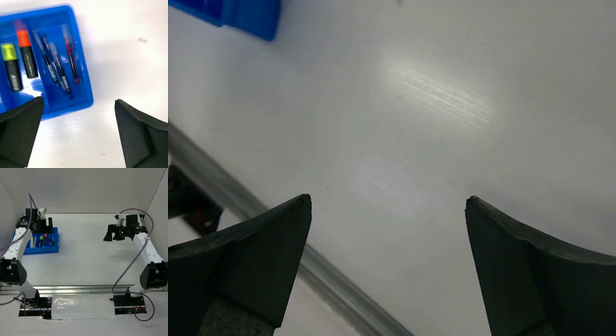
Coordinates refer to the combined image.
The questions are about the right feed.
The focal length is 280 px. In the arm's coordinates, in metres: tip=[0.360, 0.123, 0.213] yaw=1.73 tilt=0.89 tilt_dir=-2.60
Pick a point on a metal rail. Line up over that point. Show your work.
Metal rail: at (329, 280)
Going straight down, the gripper lands at: (463, 172)
Gap right in the picture ≈ -0.216 m
Gap up in the picture ≈ -0.186 m
Picture right, in the arm's axes = (cos(yaw), sin(yaw)) = (cos(1.73), sin(1.73)) = (-0.159, 0.987)
Picture up, in the arm's axes = (-sin(yaw), cos(yaw)) = (-0.987, -0.159)
Move = gap right × picture right + gap up × picture up = -0.216 × (-0.159, 0.987) + (-0.186) × (-0.987, -0.159) = (0.218, -0.184) m
New position = tip + move = (0.360, 0.123) + (0.218, -0.184) = (0.578, -0.061) m
Length of the move = √(0.218² + (-0.184)²) = 0.285 m
Lined up before the move (within 0.02 m)? 0.285 ≥ 0.02, so no
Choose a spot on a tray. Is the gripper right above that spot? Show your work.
Tray: at (245, 14)
Going straight down, the gripper lands at: (463, 172)
Gap right in the picture ≈ -0.295 m
Gap up in the picture ≈ 0.217 m
Picture right, in the arm's axes = (cos(yaw), sin(yaw)) = (cos(1.73), sin(1.73)) = (-0.159, 0.987)
Picture up, in the arm's axes = (-sin(yaw), cos(yaw)) = (-0.987, -0.159)
Move = gap right × picture right + gap up × picture up = -0.295 × (-0.159, 0.987) + 0.217 × (-0.987, -0.159) = (-0.167, -0.326) m
New position = tip + move = (0.360, 0.123) + (-0.167, -0.326) = (0.193, -0.203) m
Length of the move = √((-0.167)² + (-0.326)²) = 0.366 m
Lined up (within 0.02 m)? 0.366 ≥ 0.02, so no
